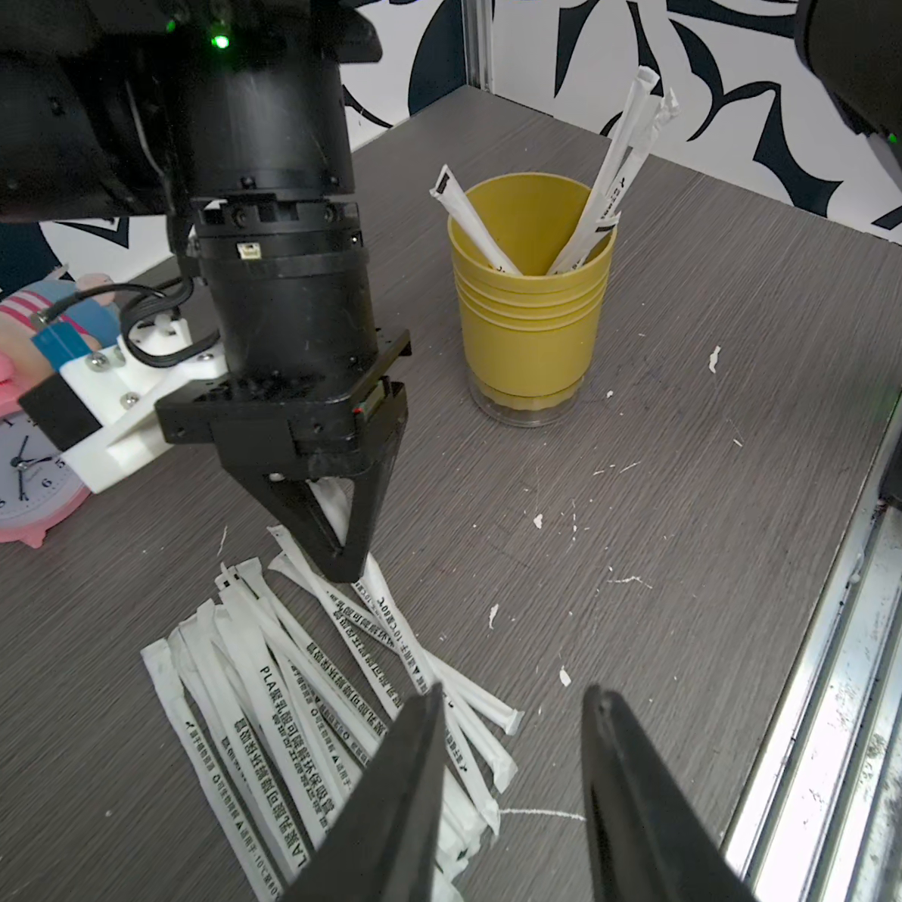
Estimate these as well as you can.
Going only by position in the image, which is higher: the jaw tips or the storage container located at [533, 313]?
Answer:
In the image, the storage container located at [533, 313] appears higher than the jaw tips.
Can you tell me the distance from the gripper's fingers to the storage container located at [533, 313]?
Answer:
That's about 0.280 meters.
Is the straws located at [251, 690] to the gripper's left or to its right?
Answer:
I'd say left.
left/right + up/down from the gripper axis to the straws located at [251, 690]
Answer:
It's 0.158 meters to the left and 0.187 meters down.
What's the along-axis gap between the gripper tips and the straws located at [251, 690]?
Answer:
Approximately 0.152 meters.
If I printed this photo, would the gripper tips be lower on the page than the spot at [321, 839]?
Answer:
No.
